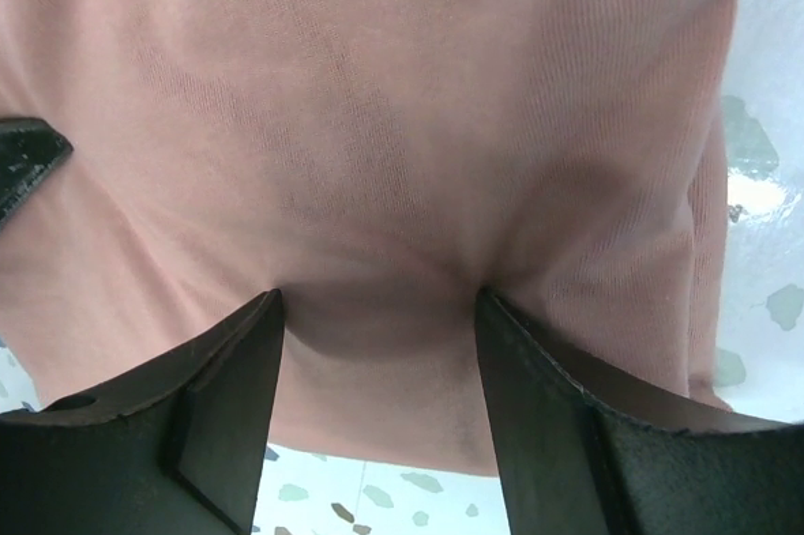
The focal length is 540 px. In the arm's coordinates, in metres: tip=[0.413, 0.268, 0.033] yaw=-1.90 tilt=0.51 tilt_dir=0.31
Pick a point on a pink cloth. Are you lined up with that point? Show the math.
Pink cloth: pixel (376, 112)
Going straight down, the gripper lands at: (377, 301)
Error right in the image ≈ 0.002 m
Error up in the image ≈ 0.055 m
Image right, in the arm's axes = (cos(yaw), sin(yaw)) = (cos(-1.90), sin(-1.90)) = (-0.323, -0.946)
Image up, in the arm's axes = (-sin(yaw), cos(yaw)) = (0.946, -0.323)
Move = error right × image right + error up × image up = 0.002 × (-0.323, -0.946) + 0.055 × (0.946, -0.323) = (0.051, -0.020) m
New position = tip + move = (0.413, 0.268) + (0.051, -0.020) = (0.464, 0.248) m
Length of the move = √(0.051² + (-0.020)²) = 0.055 m
Lined up (within 0.02 m)? 0.055 ≥ 0.02, so no
